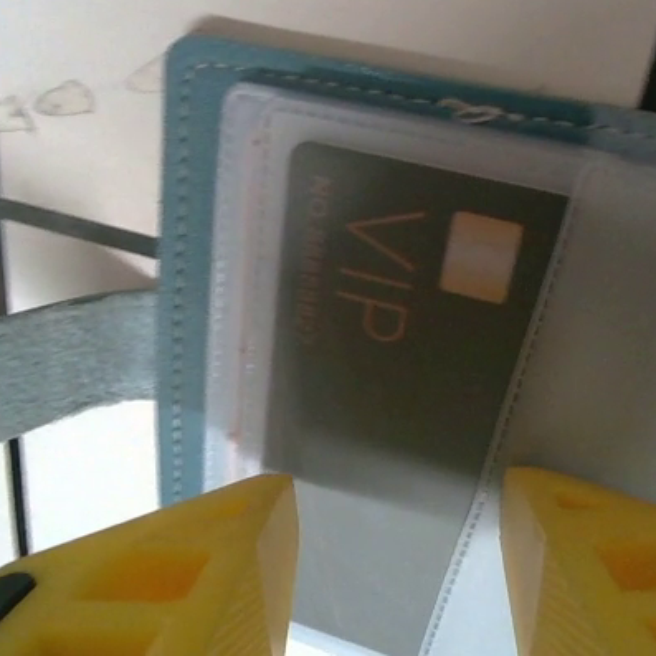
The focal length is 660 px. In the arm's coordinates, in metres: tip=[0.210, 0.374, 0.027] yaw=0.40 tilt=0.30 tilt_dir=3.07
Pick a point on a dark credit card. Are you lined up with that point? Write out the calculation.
Dark credit card: at (385, 326)
Spot straight below the gripper: (408, 484)
Gap right in the picture: about -0.003 m
Gap up in the picture: about 0.026 m
Picture right, in the arm's axes = (cos(yaw), sin(yaw)) = (cos(0.40), sin(0.40)) = (0.921, 0.389)
Picture up, in the arm's axes = (-sin(yaw), cos(yaw)) = (-0.389, 0.921)
Move = gap right * picture right + gap up * picture up = -0.003 * (0.921, 0.389) + 0.026 * (-0.389, 0.921) = (-0.013, 0.023) m
New position = tip + move = (0.210, 0.374) + (-0.013, 0.023) = (0.197, 0.397) m
Length of the move = sqrt((-0.013)^2 + 0.023^2) = 0.026 m
Lined up (within 0.02 m)? 0.026 >= 0.02, so no
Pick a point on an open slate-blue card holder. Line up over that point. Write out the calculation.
Open slate-blue card holder: at (187, 194)
Spot straight below the gripper: (408, 484)
Gap right in the picture: about -0.034 m
Gap up in the picture: about 0.043 m
Picture right, in the arm's axes = (cos(yaw), sin(yaw)) = (cos(0.40), sin(0.40)) = (0.921, 0.389)
Picture up, in the arm's axes = (-sin(yaw), cos(yaw)) = (-0.389, 0.921)
Move = gap right * picture right + gap up * picture up = -0.034 * (0.921, 0.389) + 0.043 * (-0.389, 0.921) = (-0.048, 0.026) m
New position = tip + move = (0.210, 0.374) + (-0.048, 0.026) = (0.162, 0.400) m
Length of the move = sqrt((-0.048)^2 + 0.026^2) = 0.055 m
Lined up already (within 0.02 m)? 0.055 >= 0.02, so no
